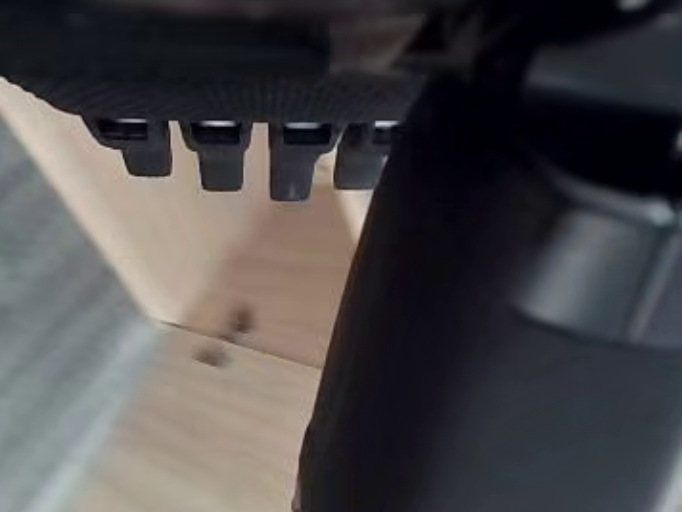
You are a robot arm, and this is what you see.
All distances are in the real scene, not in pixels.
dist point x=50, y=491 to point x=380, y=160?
It's about 84.4 cm.
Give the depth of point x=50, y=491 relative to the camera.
The depth is 76.2 cm.
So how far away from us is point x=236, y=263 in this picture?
Around 86.7 cm.
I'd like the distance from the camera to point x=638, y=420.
Roughly 4.4 cm.
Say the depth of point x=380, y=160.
11.9 cm.
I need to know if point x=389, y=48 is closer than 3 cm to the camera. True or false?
False.
